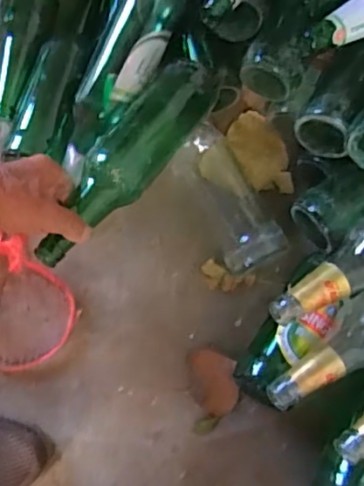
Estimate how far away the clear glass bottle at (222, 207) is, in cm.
67.4
